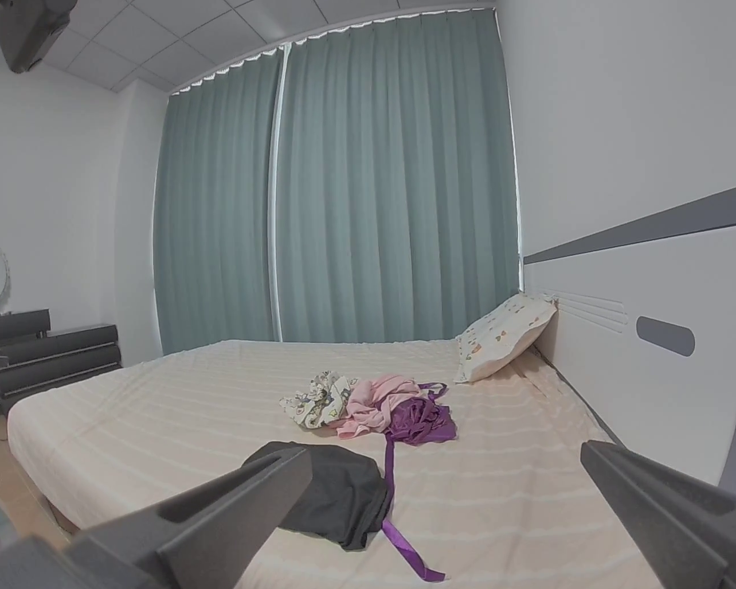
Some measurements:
[INFO] lens-to-surface at <171, 338> distance (m): 2.8
[INFO] closest to lens, the surface at <330, 213> or the surface at <207, 258>: surface at <330, 213>
[INFO] Euclidean distance the surface at <494, 304> to the surface at <330, 213> (m): 1.3
[INFO] range to the surface at <494, 304> (m): 1.8
